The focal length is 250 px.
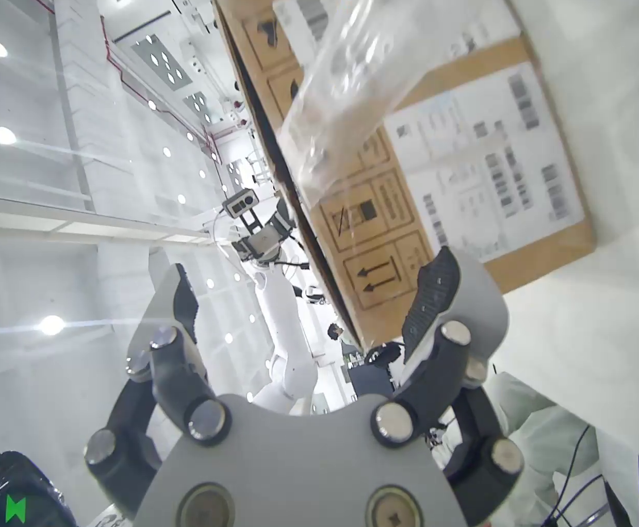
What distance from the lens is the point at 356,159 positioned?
5.20 inches

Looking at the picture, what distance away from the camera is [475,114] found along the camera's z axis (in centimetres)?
12.9

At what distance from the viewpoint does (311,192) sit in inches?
5.19

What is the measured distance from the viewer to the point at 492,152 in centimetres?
13.2

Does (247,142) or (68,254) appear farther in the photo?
(247,142)

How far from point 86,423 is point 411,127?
432.3cm

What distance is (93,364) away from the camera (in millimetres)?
3041

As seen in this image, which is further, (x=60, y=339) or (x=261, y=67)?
(x=60, y=339)

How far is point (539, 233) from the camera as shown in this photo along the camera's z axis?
13.8 cm

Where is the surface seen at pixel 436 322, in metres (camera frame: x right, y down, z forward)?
(0.037, 0.019, 0.079)

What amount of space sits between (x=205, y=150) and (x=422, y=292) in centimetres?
788.5

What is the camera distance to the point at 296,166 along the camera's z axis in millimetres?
129

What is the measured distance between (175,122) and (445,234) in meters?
7.62

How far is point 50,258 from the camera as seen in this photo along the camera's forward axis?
3.07m

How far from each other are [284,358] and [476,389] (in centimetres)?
55.1

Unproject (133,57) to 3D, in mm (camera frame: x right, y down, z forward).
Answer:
(-4073, -4510, 4652)

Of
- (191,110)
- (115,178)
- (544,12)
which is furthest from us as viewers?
(191,110)

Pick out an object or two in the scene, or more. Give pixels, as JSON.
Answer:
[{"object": "clear tape", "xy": [340, 92]}]
